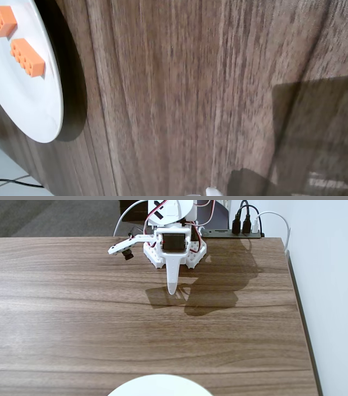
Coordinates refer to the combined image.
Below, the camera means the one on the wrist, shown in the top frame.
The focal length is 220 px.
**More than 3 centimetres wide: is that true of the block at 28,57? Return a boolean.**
False

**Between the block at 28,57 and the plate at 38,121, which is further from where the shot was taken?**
The plate.

